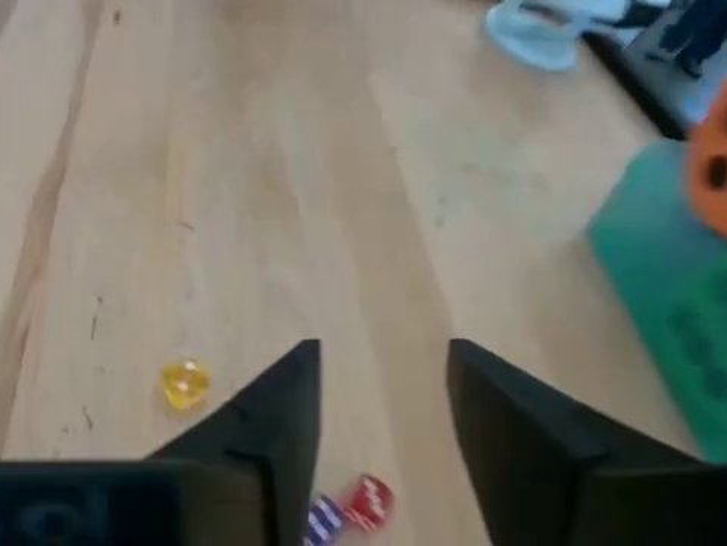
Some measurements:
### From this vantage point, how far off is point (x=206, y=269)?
Close to 22.0cm.

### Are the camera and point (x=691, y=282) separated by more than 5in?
Yep.

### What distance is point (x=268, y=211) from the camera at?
Its depth is about 25.4cm.

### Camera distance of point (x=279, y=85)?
Looks like 32.4cm.

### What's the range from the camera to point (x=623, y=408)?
I'd estimate 25.5cm.

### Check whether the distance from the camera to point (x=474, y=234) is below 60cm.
Yep.

